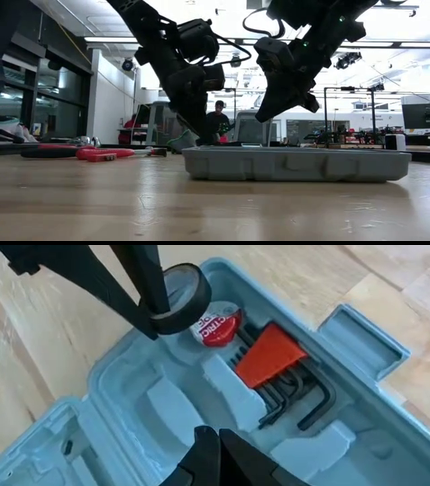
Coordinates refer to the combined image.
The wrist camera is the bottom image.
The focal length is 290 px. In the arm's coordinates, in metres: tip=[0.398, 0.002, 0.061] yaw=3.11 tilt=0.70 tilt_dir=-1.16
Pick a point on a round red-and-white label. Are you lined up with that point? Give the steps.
Round red-and-white label: at (215, 324)
Going straight down, the gripper lands at: (251, 454)
Error right in the picture ≈ -0.016 m
Error up in the picture ≈ 0.079 m
Picture right, in the arm's axes = (cos(yaw), sin(yaw)) = (cos(3.11), sin(3.11)) = (-1.000, 0.032)
Picture up, in the arm's axes = (-sin(yaw), cos(yaw)) = (-0.032, -1.000)
Move = error right · picture right + error up · picture up = -0.016 · (-1.000, 0.032) + 0.079 · (-0.032, -1.000) = (0.013, -0.080) m
Goal = tip + move = (0.398, 0.002) + (0.013, -0.080) = (0.411, -0.078) m
Distance to move = √(0.013² + (-0.080)²) = 0.081 m
Lined up (within 0.02 m)? 0.081 ≥ 0.02, so no
